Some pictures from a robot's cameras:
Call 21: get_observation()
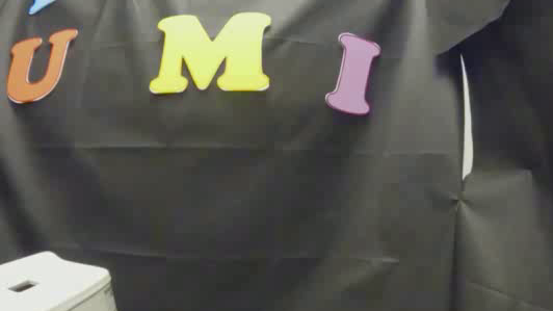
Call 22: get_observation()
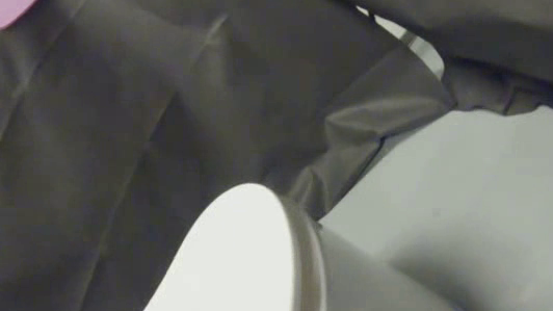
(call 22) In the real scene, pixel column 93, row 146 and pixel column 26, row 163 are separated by 213 millimetres, point to point.
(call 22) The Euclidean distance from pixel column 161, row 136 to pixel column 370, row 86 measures 600 millimetres.
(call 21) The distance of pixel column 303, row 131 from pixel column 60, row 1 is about 1212 millimetres.
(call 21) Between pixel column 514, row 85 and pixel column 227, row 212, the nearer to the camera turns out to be pixel column 514, row 85.
